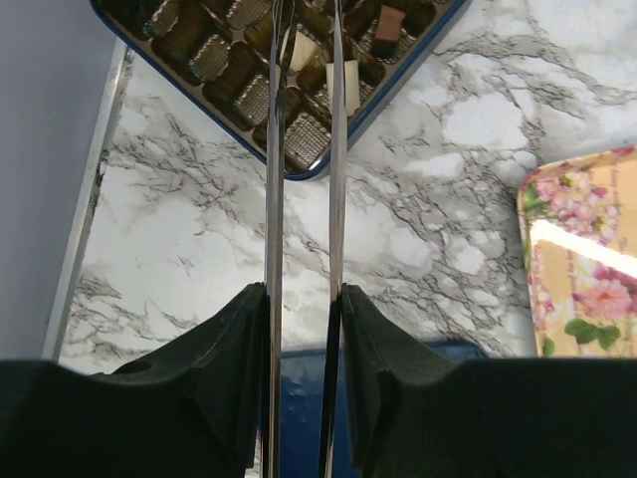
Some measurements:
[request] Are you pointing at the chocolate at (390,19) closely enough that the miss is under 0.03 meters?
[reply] no
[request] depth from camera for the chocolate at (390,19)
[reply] 0.237 meters
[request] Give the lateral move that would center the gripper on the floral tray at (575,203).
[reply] right 0.186 meters
